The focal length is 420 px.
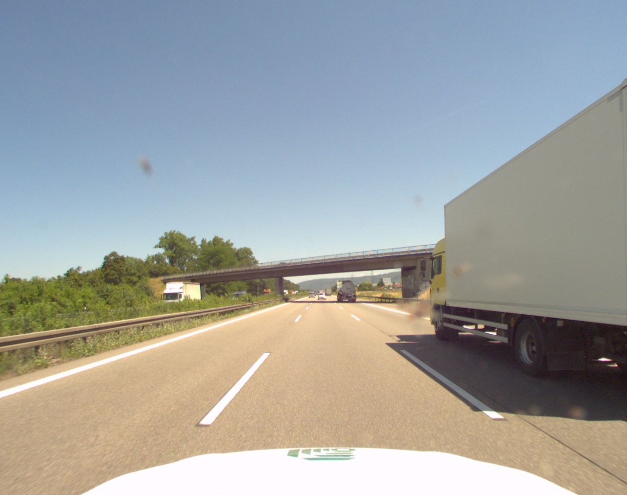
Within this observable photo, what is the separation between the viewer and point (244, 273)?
79.6 m

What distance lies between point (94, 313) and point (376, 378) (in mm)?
12498

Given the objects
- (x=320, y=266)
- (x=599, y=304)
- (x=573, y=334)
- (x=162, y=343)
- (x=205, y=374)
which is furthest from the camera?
(x=320, y=266)

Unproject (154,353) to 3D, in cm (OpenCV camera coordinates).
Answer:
(-417, 276, 1077)

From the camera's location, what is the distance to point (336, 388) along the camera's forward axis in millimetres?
6479

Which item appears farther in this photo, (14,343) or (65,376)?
(14,343)

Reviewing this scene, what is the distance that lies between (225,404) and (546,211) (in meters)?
5.74

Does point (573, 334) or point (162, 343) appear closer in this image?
point (573, 334)

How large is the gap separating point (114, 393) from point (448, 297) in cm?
910

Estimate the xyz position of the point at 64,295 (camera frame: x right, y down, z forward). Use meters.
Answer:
(-30.73, 6.04, 51.64)

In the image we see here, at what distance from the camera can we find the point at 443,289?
12.8 meters

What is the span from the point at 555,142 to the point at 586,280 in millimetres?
2151

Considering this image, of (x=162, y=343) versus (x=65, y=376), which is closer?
(x=65, y=376)

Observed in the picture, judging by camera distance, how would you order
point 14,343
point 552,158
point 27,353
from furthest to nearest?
point 27,353 → point 14,343 → point 552,158

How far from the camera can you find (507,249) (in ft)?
26.6

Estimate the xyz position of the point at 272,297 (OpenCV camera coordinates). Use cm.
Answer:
(-593, 732, 6006)

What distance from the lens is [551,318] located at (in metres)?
6.77

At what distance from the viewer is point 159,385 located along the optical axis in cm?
681

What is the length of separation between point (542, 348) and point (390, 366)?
9.04ft

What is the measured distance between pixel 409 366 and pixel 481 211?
148 inches

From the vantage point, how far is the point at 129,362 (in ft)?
30.9

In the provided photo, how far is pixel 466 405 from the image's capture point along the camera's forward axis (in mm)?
5370

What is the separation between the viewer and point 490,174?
897 centimetres
